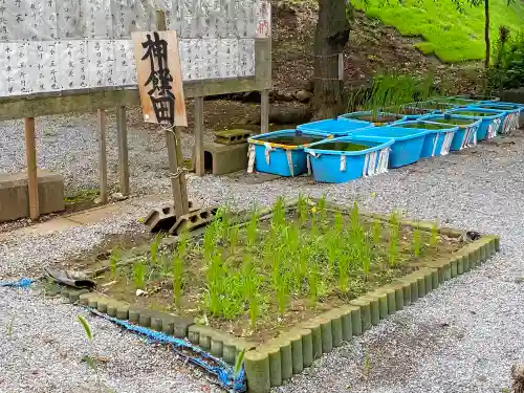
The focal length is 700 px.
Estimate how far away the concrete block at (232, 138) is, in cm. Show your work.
Endpoints: (214, 137), (251, 134)
Real size: about 39.4 cm
Size in pixels = sqrt((251 - 214)^2 + (137 - 134)^2) = 37 px
Depth = focal length * real size / size in pixels = 700 * 39.4 / 37 = 745.4 cm
